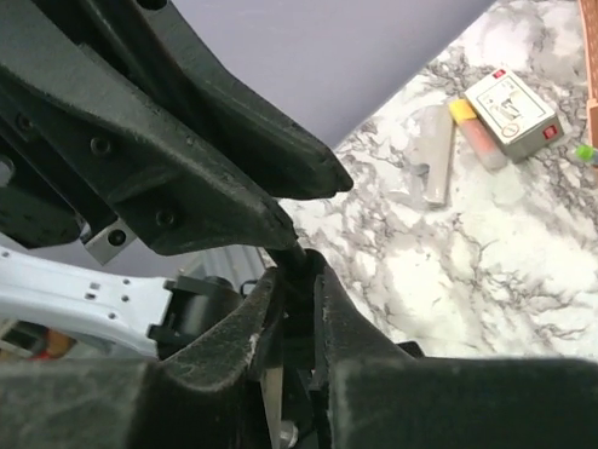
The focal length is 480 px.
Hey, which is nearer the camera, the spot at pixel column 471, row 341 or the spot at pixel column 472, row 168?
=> The spot at pixel column 471, row 341 is closer to the camera.
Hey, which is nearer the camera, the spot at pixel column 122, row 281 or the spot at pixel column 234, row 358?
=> The spot at pixel column 234, row 358 is closer to the camera.
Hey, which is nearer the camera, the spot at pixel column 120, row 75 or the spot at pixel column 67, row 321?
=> The spot at pixel column 120, row 75 is closer to the camera.
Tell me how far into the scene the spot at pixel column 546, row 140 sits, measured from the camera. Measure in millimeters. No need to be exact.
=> The depth is 451 millimeters.
